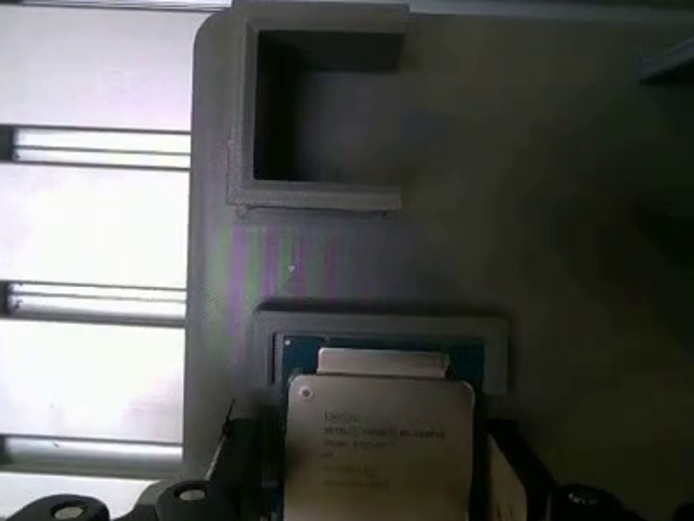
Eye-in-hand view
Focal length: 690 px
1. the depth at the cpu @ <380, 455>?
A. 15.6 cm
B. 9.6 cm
A
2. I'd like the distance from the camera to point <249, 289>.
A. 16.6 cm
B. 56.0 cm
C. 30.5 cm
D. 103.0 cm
A
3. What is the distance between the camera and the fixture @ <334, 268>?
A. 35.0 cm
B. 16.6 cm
B
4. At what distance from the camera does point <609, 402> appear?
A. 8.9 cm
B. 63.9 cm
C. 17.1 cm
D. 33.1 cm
C
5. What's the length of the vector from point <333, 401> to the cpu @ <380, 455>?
1.6 cm.
